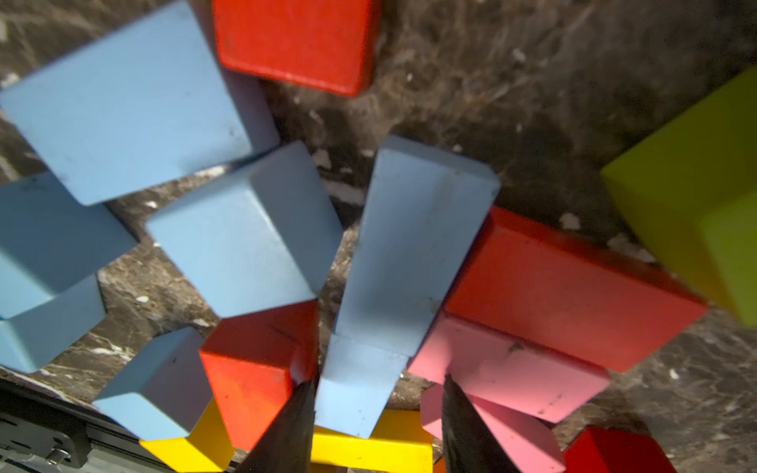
<question>From the camera's view, which side of the blue block seen at (360, 389) should I push, left or right, to slide it away from the red slab seen at (565, 287)?</question>
<answer>right</answer>
<question>Would telling the robot to swing its gripper leftward in the camera frame send it away from it or toward it, with respect to the pink block seen at (508, 369)?</question>
<answer>away from it</answer>
<question>Which of the blue block seen at (360, 389) or the red slab seen at (565, 287) would come nearer the other if slid leftward in the camera's view?</question>
<answer>the red slab</answer>
